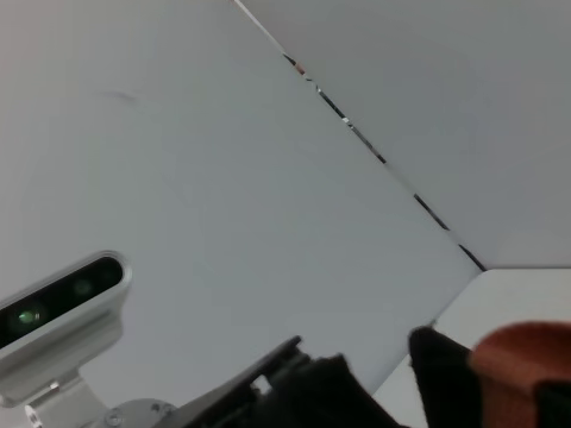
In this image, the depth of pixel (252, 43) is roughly 32 in.
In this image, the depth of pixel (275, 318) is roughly 31 in.
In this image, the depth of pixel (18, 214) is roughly 29 in.
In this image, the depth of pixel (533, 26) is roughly 20 in.
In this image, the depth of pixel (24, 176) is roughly 29 in.
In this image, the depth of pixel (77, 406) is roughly 12 in.
